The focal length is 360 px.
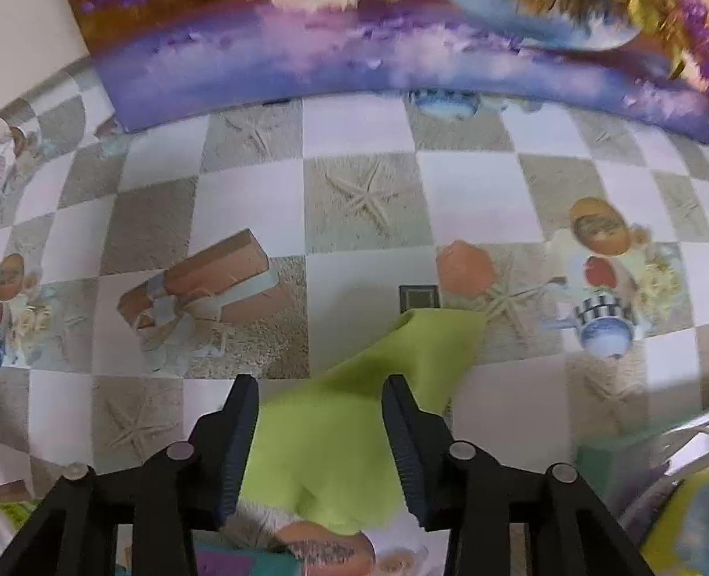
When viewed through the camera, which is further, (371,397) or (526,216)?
(526,216)

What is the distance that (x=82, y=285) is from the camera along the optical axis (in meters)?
0.179

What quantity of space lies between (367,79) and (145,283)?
18.7 centimetres

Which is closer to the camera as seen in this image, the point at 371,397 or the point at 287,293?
the point at 371,397

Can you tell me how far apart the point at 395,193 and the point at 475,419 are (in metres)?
0.123

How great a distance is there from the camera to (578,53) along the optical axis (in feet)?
0.572

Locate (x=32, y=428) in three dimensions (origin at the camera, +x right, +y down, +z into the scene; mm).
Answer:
(-211, 95, 150)

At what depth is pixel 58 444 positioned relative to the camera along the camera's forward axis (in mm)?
148

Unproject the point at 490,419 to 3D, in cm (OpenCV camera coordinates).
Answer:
(6.6, 6.2, 15.5)

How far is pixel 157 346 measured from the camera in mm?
168

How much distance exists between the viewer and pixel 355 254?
17.9cm

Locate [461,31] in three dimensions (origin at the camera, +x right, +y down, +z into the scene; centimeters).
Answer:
(7.2, -15.9, 17.4)

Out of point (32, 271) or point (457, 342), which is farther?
point (32, 271)

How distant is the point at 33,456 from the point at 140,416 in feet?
0.356

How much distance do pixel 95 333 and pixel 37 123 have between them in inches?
9.75

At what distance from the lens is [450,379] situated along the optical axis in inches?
5.95

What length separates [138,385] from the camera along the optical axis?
162 millimetres

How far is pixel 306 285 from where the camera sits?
17.5 centimetres

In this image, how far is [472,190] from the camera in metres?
0.190

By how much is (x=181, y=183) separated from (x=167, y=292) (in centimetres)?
7.2

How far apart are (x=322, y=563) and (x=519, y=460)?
10.9 cm
